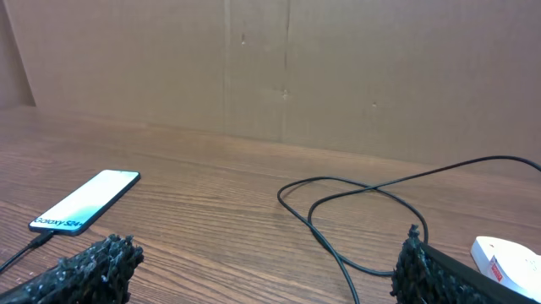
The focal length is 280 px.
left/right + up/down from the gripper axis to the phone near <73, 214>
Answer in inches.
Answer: Left by 10.9 inches; down by 6.7 inches
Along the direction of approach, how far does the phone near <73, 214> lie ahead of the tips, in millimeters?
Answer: 240 millimeters
